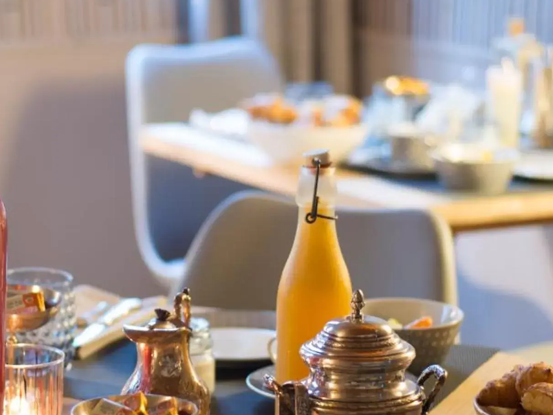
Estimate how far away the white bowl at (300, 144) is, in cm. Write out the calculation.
Opposite edges: (247, 136), (361, 141)
Real size ≈ 21.1 cm
Apparent size = sqrt((361 - 247)^2 + (141 - 136)^2) = 114 px
Focal length ≈ 1480 px
Distance = focal length * real size / apparent size = 1480 * 21.1 / 114 = 273.9 cm
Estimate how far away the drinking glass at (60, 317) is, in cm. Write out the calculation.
Opposite edges: (41, 267), (41, 344)
Real size ≈ 8.6 cm
Apparent size = 344 - 267 = 77 px
Distance = focal length * real size / apparent size = 1480 * 8.6 / 77 = 165.3 cm
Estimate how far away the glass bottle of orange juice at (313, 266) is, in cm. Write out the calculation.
Opposite edges: (325, 151), (296, 381)
Real size ≈ 21.6 cm
Apparent size = sqrt((325 - 296)^2 + (381 - 151)^2) = 232 px
Distance = focal length * real size / apparent size = 1480 * 21.6 / 232 = 137.8 cm
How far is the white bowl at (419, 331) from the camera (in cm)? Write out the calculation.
Opposite edges: (363, 312), (462, 312)
Real size ≈ 10.2 cm
Apparent size = 462 - 363 = 99 px
Distance = focal length * real size / apparent size = 1480 * 10.2 / 99 = 152.5 cm
